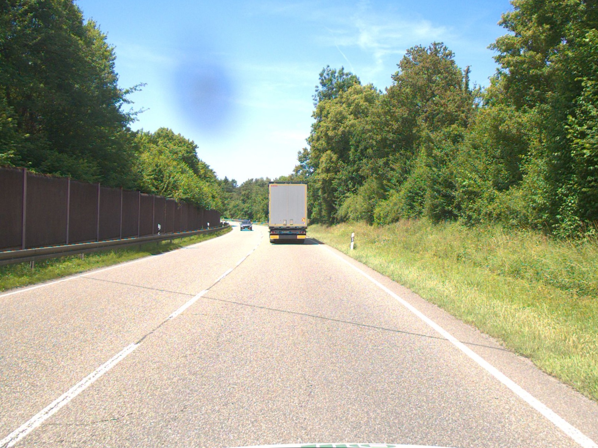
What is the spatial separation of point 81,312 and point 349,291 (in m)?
5.68

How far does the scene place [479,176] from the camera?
2674 centimetres

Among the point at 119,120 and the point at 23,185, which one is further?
the point at 119,120

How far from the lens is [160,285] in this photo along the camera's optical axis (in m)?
14.8

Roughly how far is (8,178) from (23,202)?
1220 mm

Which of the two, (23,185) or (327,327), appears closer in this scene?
(327,327)

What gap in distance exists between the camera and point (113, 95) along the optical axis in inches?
1495

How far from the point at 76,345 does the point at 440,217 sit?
91.2 ft

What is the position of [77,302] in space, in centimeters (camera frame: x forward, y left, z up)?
(1166, 422, -142)

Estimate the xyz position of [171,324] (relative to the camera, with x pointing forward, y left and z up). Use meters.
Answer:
(9.11, 1.91, -1.43)

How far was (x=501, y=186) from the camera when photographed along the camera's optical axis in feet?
80.1

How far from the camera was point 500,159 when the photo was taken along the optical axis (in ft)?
87.0

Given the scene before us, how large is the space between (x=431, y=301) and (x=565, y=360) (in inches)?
216

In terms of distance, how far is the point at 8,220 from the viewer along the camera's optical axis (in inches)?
760

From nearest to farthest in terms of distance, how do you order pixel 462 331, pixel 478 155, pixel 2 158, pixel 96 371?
pixel 96 371 → pixel 462 331 → pixel 2 158 → pixel 478 155

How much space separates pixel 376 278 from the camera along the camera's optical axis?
1644 centimetres

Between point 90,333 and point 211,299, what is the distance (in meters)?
3.71

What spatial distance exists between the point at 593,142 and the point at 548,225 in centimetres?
542

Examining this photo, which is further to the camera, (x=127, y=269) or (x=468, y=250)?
(x=468, y=250)

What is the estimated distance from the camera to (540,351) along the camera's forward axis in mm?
6928

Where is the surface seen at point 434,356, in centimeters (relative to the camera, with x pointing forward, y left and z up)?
(689, -155, -145)

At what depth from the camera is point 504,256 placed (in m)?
17.6

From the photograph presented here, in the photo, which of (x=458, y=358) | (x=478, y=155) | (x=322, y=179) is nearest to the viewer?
(x=458, y=358)
